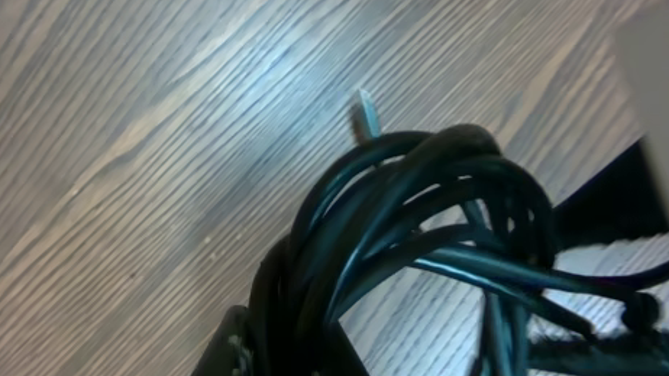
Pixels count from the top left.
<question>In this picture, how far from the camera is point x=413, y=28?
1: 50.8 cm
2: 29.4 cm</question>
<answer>2: 29.4 cm</answer>
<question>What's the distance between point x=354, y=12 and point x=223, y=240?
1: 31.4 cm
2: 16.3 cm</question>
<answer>2: 16.3 cm</answer>
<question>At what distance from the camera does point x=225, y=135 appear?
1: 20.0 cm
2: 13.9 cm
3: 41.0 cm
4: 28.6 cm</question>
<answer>4: 28.6 cm</answer>
